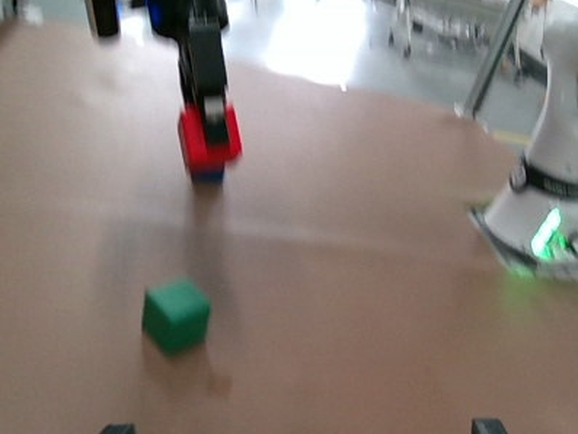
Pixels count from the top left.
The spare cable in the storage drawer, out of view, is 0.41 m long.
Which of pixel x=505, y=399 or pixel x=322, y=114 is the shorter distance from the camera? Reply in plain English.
Pixel x=505, y=399 is the nearer one.
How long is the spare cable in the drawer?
The spare cable is 0.41 m long.
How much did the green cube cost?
Can't tell from the photo.
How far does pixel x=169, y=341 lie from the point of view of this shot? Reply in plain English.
That's 0.59 m.
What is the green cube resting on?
The brown tabletop.
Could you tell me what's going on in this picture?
A black gripper holds a red block over a brown tabletop, with something blue just beneath it, a green cube nearby and a white robot base with a glowing green light on the right.
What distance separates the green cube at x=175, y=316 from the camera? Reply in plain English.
Around 0.58 m.
